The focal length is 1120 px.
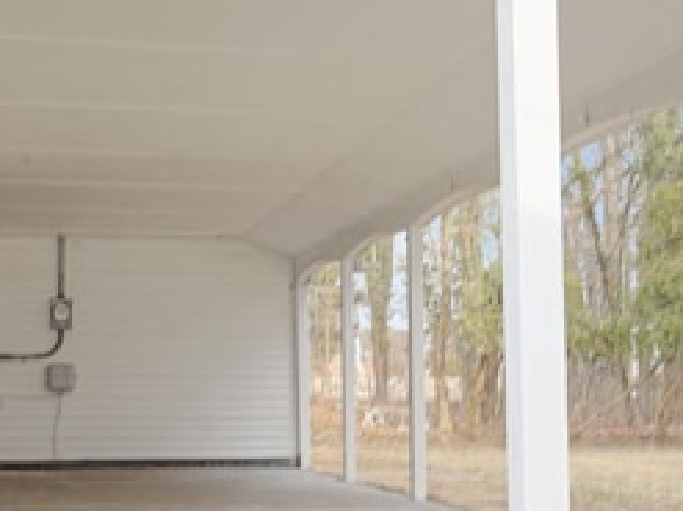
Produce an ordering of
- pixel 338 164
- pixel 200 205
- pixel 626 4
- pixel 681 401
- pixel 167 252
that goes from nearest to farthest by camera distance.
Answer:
pixel 626 4 < pixel 338 164 < pixel 200 205 < pixel 167 252 < pixel 681 401

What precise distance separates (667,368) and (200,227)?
7.23m

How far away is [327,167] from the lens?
8671 mm

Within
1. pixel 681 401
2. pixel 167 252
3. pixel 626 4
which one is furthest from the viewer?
pixel 681 401

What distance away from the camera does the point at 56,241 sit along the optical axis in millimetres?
12088

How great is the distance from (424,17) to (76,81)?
215 cm

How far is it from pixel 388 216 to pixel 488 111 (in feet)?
8.75

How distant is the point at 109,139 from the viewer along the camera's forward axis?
25.6 feet

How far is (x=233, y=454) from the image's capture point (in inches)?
489

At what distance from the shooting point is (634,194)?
16874 mm

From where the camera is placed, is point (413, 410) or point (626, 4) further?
point (413, 410)

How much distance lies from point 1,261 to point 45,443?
203cm

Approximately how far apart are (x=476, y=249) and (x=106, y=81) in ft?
39.9

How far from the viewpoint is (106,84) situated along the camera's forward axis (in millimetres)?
6433

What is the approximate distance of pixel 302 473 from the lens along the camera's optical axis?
1166 centimetres

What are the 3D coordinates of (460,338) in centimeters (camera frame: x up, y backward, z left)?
(-130, -1746, -184)

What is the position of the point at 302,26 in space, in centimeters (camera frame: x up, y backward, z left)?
(109, -548, 19)

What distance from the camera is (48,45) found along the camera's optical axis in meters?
5.71

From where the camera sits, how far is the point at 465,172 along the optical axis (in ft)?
25.4

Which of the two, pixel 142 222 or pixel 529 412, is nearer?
pixel 529 412

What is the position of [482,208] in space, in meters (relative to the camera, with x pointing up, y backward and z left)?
(0.74, -18.25, -2.26)

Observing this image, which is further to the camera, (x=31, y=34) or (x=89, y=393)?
(x=89, y=393)

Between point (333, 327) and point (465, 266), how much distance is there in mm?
5323
